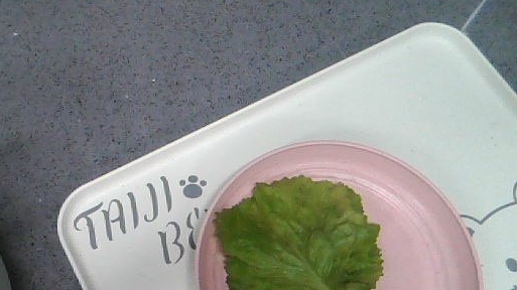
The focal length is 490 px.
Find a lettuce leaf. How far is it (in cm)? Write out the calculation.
Pixel: (298, 240)
Edge pixels: (229, 287), (380, 256)
Span in the image = √((380 - 229)² + (287 - 256)²) = 154 px
Physical span ≈ 11.4 cm
Distance = focal length · physical span / span in the image = 490 · 11.4 / 154 = 36.3 cm
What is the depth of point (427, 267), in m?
0.38
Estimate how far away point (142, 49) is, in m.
0.44
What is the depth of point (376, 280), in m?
0.36
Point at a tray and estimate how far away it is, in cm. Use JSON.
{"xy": [419, 98], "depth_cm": 41.7}
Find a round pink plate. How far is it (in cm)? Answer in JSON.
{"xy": [430, 282], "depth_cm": 37.1}
